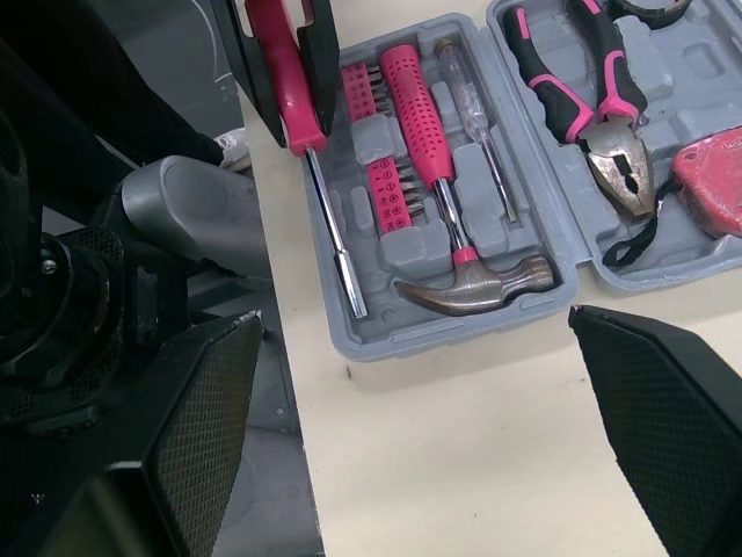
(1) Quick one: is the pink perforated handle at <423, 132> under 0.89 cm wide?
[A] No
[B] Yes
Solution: A
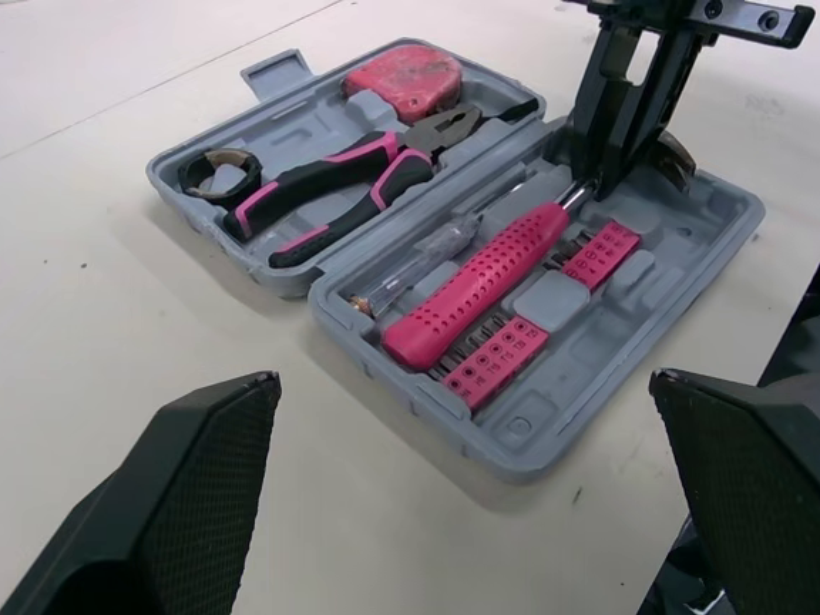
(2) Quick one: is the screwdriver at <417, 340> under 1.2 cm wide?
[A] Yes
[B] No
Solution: B
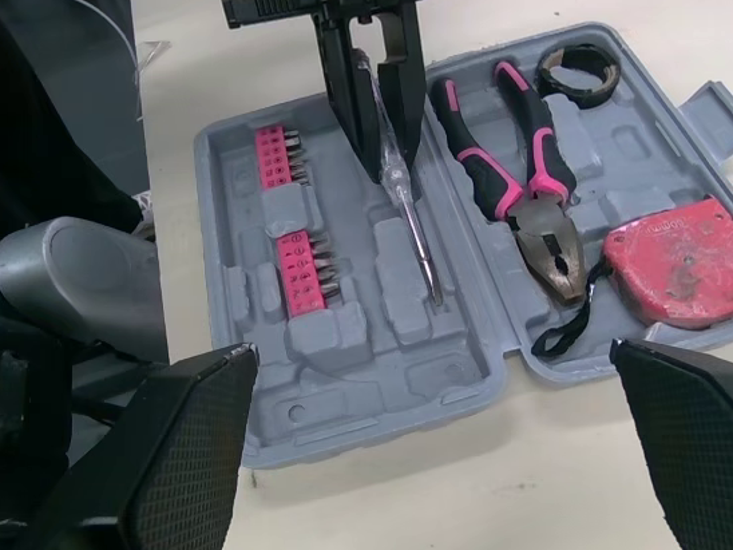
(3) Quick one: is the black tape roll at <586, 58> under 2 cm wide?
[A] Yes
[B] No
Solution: B
